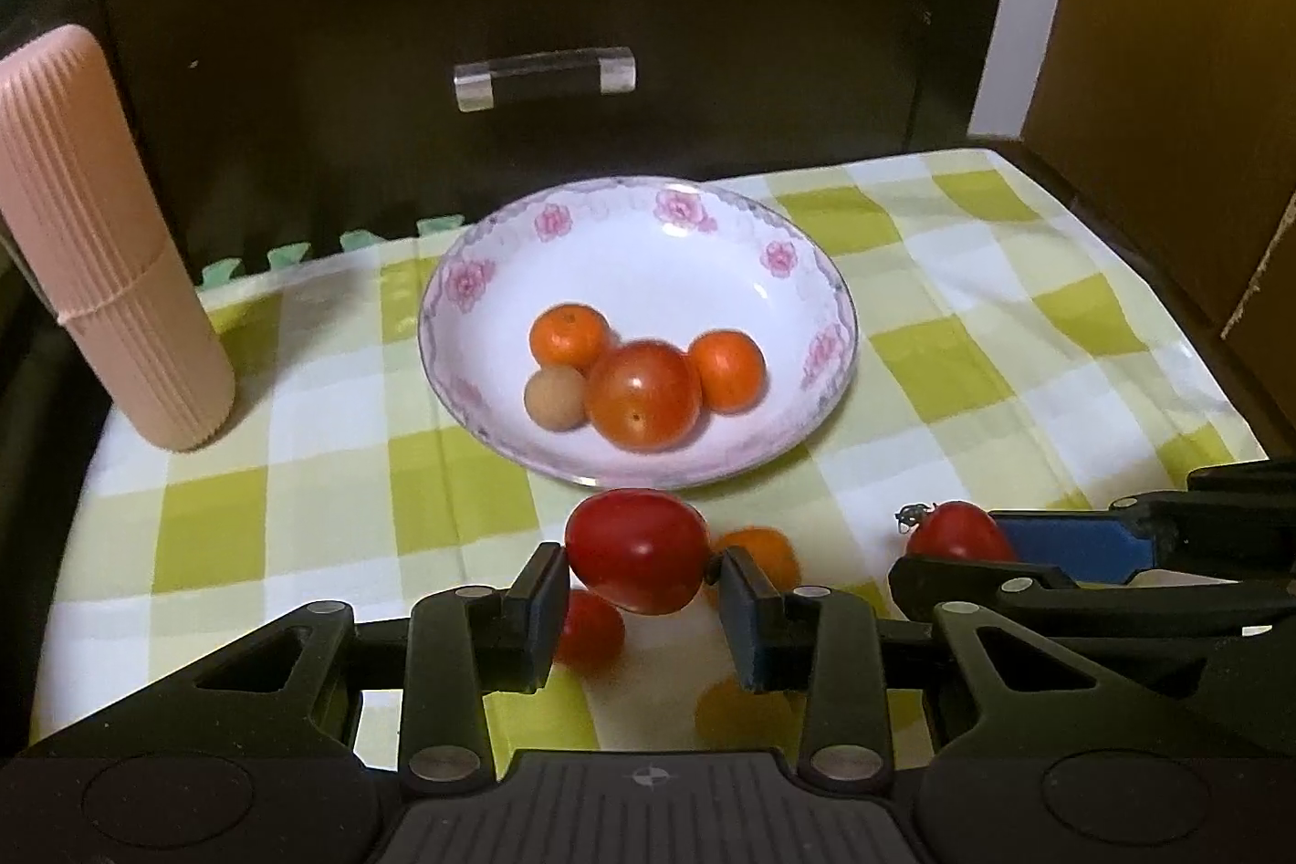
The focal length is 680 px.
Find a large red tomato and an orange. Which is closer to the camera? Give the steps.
Large red tomato: at (639, 546), depth ≈ 14.5 cm
Orange: at (730, 366), depth ≈ 26.1 cm
Depths: 14.5 < 26.1
Answer: large red tomato
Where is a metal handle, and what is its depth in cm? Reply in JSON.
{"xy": [593, 69], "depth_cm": 30.9}
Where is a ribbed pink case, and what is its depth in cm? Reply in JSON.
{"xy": [76, 222], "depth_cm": 16.5}
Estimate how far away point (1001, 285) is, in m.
0.34
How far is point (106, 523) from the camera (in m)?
0.23
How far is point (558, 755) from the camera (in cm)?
6.2
